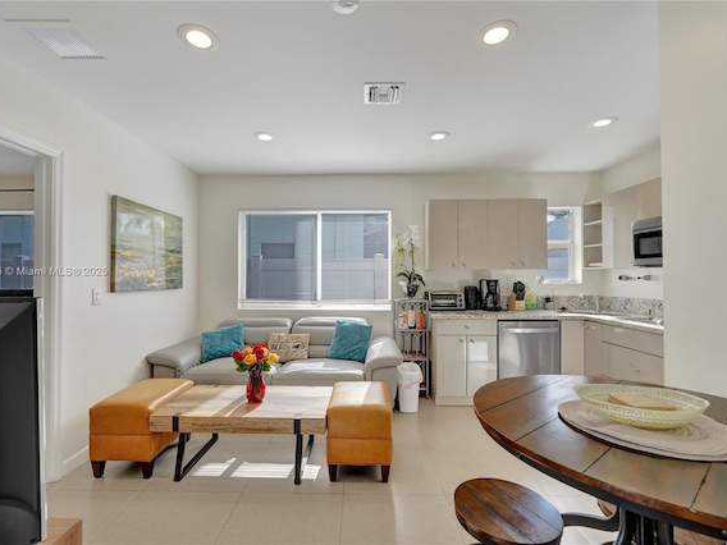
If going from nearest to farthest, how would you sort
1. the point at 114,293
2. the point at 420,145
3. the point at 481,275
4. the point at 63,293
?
the point at 63,293
the point at 114,293
the point at 420,145
the point at 481,275

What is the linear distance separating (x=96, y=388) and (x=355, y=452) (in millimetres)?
1982

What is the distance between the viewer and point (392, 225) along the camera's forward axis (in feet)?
14.4

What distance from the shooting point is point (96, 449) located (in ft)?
7.47

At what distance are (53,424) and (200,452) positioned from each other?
0.95m

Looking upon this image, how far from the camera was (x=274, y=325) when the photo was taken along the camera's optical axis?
4084 mm

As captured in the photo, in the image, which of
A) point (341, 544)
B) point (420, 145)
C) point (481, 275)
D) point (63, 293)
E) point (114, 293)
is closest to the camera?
point (341, 544)

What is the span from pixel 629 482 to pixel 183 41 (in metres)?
2.49

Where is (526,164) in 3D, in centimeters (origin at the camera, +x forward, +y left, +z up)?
(405, -182, 121)

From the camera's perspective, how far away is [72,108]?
2426mm

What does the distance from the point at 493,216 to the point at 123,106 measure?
3598 mm

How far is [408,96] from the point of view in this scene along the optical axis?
8.10 ft

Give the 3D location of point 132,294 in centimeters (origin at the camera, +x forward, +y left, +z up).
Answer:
(305, 201, -19)

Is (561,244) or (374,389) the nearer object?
(374,389)

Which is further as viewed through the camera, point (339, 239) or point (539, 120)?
point (339, 239)

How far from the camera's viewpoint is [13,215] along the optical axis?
3.96m

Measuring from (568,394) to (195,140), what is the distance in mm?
3401

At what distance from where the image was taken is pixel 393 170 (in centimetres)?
421

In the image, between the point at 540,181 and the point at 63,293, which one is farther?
the point at 540,181

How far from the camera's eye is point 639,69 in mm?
2213

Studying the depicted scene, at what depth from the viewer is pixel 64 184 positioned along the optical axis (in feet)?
7.77

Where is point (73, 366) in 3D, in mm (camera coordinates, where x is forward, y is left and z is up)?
(2409, 2005, -649)

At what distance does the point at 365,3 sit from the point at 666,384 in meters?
2.19
